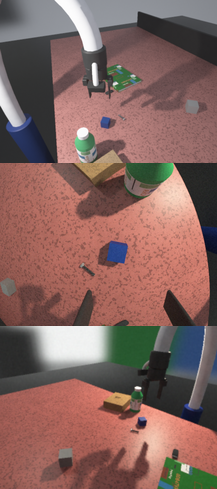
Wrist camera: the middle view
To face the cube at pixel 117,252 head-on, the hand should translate 11 millimetres left and 20 millimetres up.
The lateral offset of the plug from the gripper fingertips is 3 millimetres left.
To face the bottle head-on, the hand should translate 20 millimetres right and 114 millimetres up.
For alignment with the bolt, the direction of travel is left.
